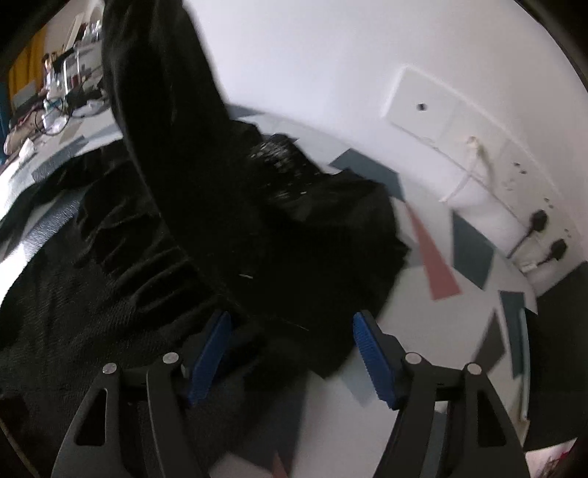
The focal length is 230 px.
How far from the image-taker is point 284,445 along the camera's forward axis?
10.3cm

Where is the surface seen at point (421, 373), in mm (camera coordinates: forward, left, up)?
(62, -46, -43)

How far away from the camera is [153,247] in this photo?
0.156 metres

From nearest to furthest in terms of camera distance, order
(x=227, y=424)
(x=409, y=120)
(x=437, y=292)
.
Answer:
(x=227, y=424) < (x=437, y=292) < (x=409, y=120)

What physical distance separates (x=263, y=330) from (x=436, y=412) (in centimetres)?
16.3

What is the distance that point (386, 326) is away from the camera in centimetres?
16.1

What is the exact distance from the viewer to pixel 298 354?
0.135 metres

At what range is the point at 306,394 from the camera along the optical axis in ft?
0.411

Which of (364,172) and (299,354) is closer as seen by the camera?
(299,354)

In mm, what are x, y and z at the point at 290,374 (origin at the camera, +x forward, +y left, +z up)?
(130, 0, -79)

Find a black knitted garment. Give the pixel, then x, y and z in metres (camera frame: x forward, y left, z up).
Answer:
(121,294), at (0.130, 0.124, -0.032)

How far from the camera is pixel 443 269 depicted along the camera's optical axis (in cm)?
20.8

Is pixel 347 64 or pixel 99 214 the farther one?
pixel 347 64

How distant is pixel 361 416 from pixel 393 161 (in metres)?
0.322

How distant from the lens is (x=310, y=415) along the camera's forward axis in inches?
4.62

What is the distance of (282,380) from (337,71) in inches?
14.13

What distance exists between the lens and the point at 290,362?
0.132 metres

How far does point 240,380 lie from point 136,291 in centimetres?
9.6
